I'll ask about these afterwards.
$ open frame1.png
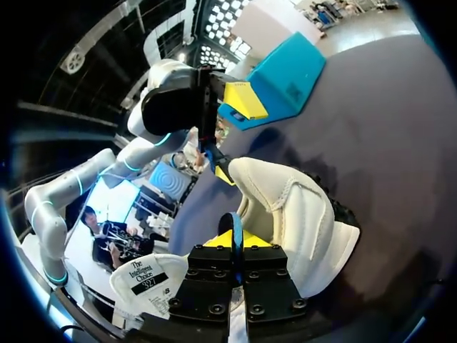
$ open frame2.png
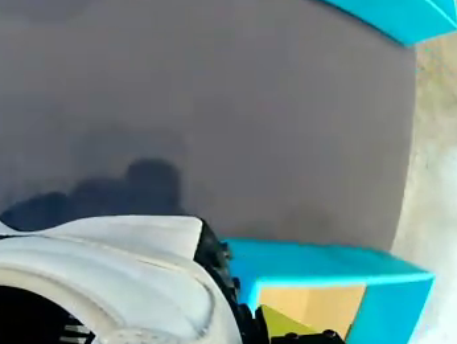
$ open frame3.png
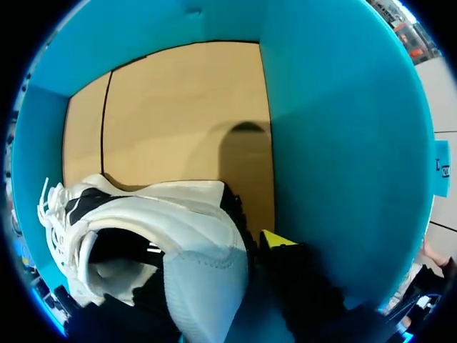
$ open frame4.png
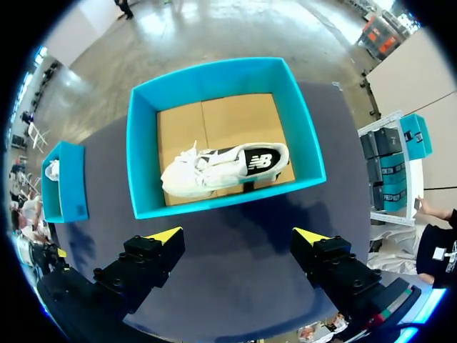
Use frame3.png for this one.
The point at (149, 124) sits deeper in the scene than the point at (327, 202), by 7 cm.
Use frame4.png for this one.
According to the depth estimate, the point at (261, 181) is 37 cm from the camera.
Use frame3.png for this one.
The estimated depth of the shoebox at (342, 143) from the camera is 5 cm.
